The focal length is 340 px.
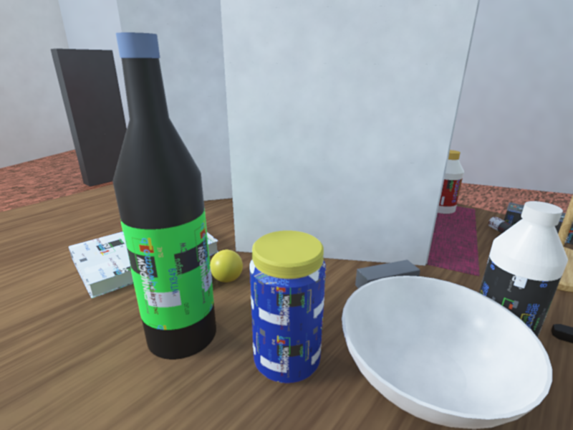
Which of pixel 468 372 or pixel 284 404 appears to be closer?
pixel 284 404

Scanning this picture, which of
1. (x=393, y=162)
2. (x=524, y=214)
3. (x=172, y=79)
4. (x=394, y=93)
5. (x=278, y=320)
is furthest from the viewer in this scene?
(x=172, y=79)

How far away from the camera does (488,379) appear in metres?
0.323

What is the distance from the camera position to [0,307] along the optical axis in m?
0.428

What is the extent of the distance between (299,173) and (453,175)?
13.93 inches

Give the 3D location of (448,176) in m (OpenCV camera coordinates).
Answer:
(0.317, -0.075, 0.670)

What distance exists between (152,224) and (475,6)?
1.360ft

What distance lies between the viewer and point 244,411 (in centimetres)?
30.3

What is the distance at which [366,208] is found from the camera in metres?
0.497

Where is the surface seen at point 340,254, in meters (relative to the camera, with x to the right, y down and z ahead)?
(0.084, 0.062, 0.534)

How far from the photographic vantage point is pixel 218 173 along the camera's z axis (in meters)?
0.736

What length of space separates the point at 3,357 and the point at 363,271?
0.414 m

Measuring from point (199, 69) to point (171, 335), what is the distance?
50.0 cm

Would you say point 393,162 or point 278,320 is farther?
point 393,162

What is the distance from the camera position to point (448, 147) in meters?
0.448

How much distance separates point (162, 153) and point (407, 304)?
1.007ft

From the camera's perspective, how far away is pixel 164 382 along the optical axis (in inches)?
13.00

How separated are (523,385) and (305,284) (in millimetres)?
207

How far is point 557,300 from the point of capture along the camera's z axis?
0.447 metres

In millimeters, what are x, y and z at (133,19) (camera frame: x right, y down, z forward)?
(-262, -335, 589)

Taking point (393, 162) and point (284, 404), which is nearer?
point (284, 404)

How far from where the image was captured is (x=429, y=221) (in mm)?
492

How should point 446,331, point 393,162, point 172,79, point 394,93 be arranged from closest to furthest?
point 446,331 < point 394,93 < point 393,162 < point 172,79
